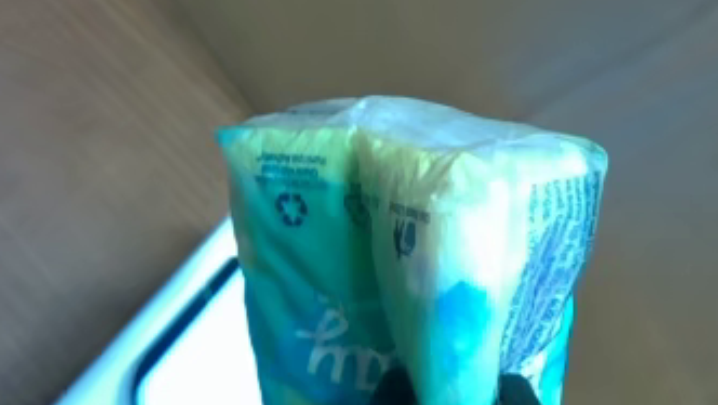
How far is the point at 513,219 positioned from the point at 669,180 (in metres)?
0.18

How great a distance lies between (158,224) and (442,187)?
0.820ft

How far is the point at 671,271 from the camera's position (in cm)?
25.2

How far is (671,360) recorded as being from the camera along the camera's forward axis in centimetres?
27.0

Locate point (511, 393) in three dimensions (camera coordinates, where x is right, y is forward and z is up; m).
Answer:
(0.019, 0.085, -0.023)

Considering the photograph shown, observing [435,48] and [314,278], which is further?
[435,48]

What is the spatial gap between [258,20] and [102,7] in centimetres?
6.9

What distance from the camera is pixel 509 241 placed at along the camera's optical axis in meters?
0.08

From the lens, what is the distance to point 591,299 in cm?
28.2

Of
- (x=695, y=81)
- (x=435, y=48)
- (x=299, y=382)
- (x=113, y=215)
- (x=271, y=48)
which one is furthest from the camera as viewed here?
(x=271, y=48)

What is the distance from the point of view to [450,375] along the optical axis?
7.9cm

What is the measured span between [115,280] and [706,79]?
0.758 ft

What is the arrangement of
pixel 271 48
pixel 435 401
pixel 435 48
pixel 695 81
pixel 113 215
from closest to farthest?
pixel 435 401, pixel 695 81, pixel 435 48, pixel 113 215, pixel 271 48

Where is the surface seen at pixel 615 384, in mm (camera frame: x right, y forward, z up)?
(111, 294, -79)

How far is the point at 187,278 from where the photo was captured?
0.23 meters

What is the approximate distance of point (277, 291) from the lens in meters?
0.10

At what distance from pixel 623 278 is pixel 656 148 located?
0.06 meters

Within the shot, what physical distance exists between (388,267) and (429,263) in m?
0.01

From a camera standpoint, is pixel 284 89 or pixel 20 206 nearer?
pixel 20 206

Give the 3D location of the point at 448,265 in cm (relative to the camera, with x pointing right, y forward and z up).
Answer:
(1.0, 7.7, -0.7)

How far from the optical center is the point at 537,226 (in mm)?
89

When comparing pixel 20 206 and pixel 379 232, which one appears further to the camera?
pixel 20 206

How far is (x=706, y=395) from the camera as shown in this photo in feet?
0.88
